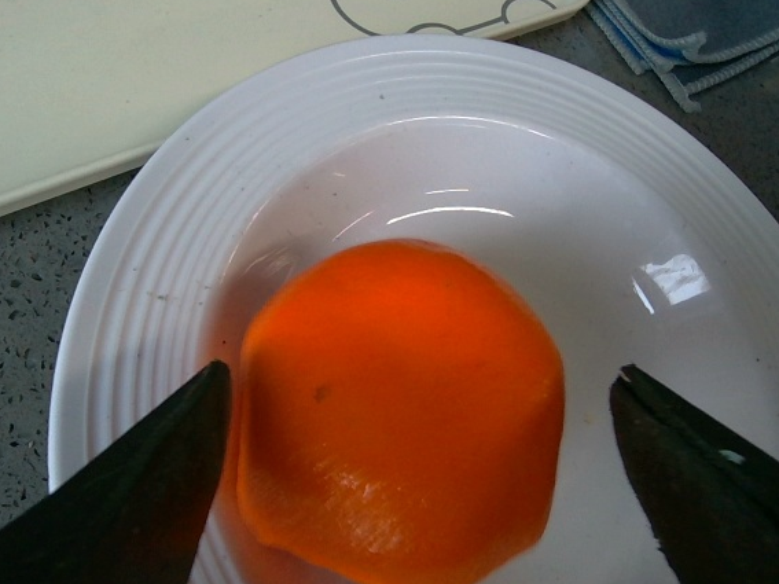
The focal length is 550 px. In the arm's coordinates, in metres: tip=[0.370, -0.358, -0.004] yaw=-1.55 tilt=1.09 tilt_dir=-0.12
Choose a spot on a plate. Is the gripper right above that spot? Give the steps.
Plate: pixel (495, 150)
Going straight down, the gripper lands at: (415, 380)
Error right in the image ≈ 0.038 m
Error up in the image ≈ 0.086 m
Image right, in the arm's axes = (cos(yaw), sin(yaw)) = (cos(-1.55), sin(-1.55)) = (0.021, -1.000)
Image up, in the arm's axes = (-sin(yaw), cos(yaw)) = (1.000, 0.021)
Move = error right × image right + error up × image up = 0.038 × (0.021, -1.000) + 0.086 × (1.000, 0.021) = (0.087, -0.036) m
Goal = tip + move = (0.370, -0.358) + (0.087, -0.036) = (0.457, -0.394) m
Length of the move = √(0.087² + (-0.036)²) = 0.094 m
Lined up (within 0.02 m)? 0.094 ≥ 0.02, so no
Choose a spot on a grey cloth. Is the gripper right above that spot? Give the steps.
Grey cloth: pixel (695, 3)
Going straight down, the gripper lands at: (415, 380)
Error right in the image ≈ 0.156 m
Error up in the image ≈ 0.208 m
Image right, in the arm's axes = (cos(yaw), sin(yaw)) = (cos(-1.55), sin(-1.55)) = (0.021, -1.000)
Image up, in the arm's axes = (-sin(yaw), cos(yaw)) = (1.000, 0.021)
Move = error right × image right + error up × image up = 0.156 × (0.021, -1.000) + 0.208 × (1.000, 0.021) = (0.211, -0.152) m
Goal = tip + move = (0.370, -0.358) + (0.211, -0.152) = (0.581, -0.510) m
Length of the move = √(0.211² + (-0.152)²) = 0.260 m
Lined up (within 0.02 m)? 0.260 ≥ 0.02, so no
